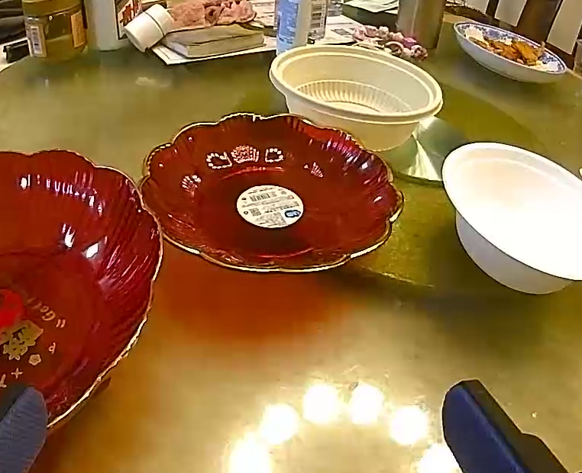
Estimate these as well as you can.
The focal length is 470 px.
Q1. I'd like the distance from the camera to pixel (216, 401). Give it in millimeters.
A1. 241 mm

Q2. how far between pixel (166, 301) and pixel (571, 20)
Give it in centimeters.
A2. 190.7 cm

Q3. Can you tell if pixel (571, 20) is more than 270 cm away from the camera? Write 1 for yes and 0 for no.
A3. 0

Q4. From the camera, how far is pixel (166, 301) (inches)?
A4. 11.2 in

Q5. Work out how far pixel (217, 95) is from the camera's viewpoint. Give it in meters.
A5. 0.463 m

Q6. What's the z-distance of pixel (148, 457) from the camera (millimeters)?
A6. 212 mm

